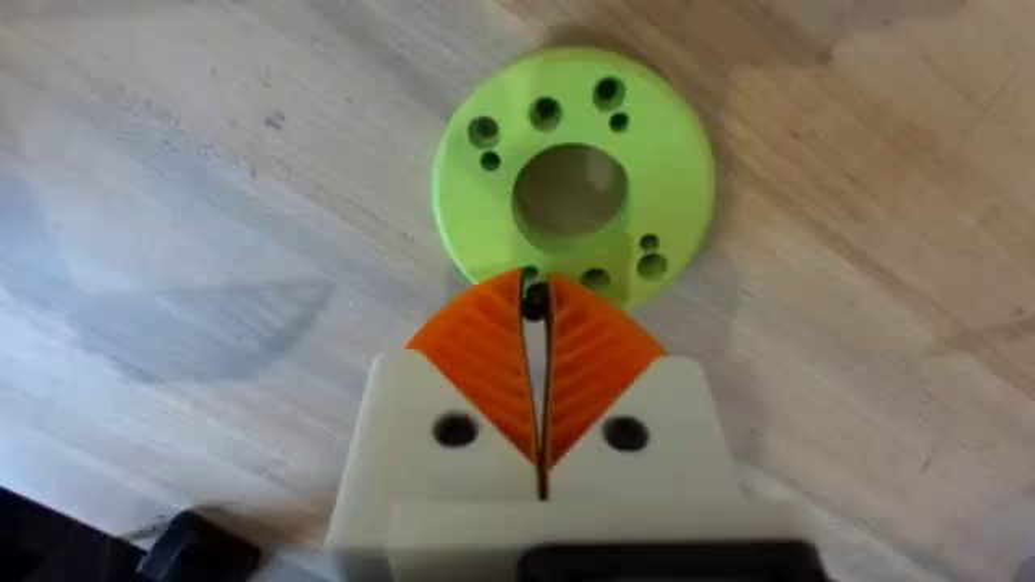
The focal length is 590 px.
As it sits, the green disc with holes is 2.0 cm tall.
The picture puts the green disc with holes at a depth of 20.0 cm.
